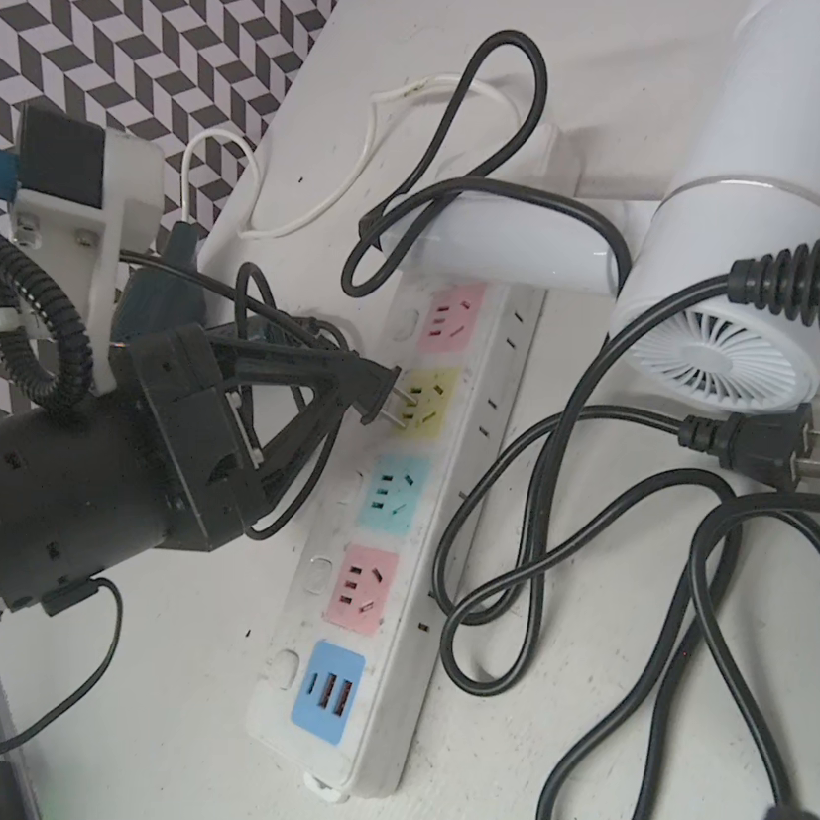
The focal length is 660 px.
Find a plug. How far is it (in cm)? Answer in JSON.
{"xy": [760, 443], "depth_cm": 21.1}
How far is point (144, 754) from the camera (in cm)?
36.9
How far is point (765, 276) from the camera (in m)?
0.175
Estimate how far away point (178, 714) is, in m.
0.364
